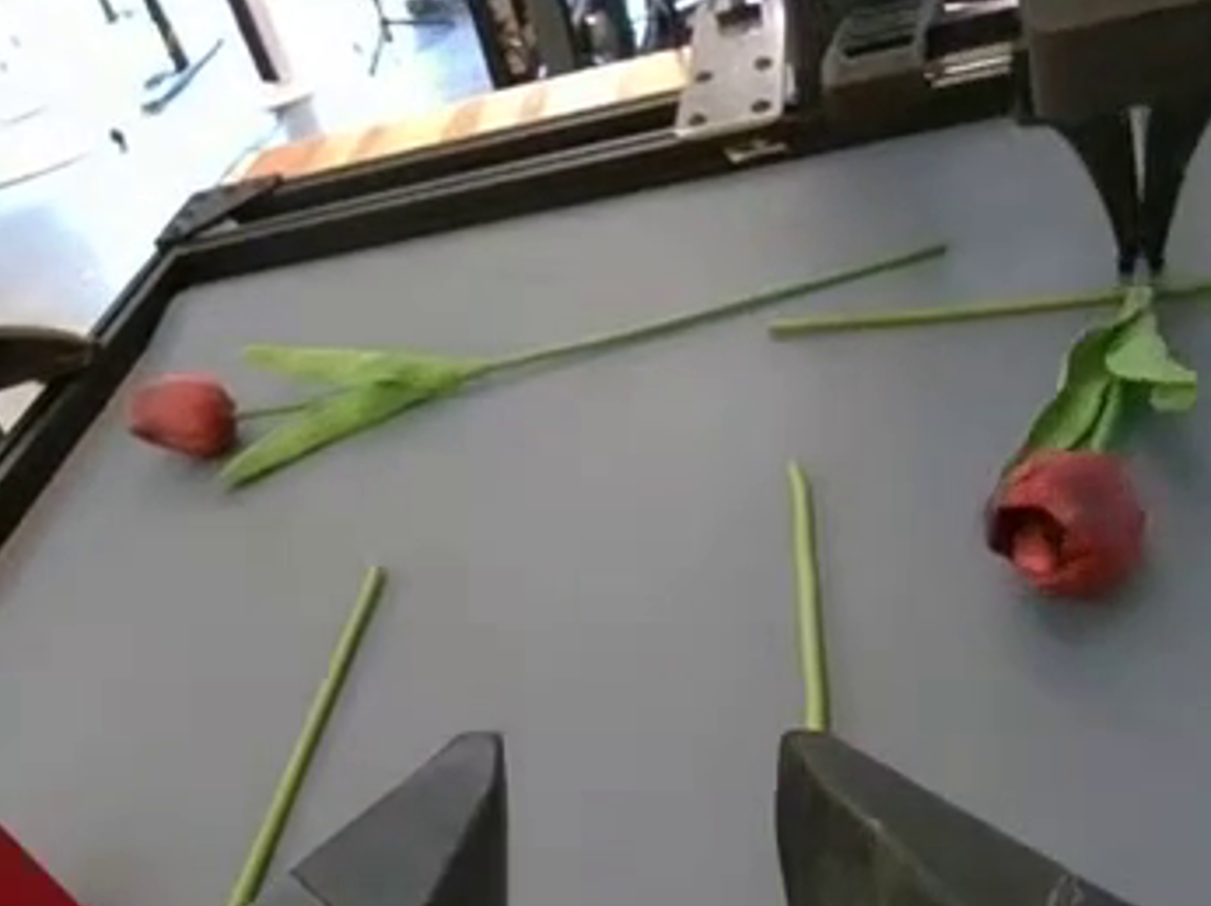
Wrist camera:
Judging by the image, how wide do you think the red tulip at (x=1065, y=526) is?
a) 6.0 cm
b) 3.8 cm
b
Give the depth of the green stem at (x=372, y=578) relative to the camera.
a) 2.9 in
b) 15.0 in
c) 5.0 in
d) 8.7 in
b
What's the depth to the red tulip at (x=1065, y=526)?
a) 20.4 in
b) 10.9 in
b
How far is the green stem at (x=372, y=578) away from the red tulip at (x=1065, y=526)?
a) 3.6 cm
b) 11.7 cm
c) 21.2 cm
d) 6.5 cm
c
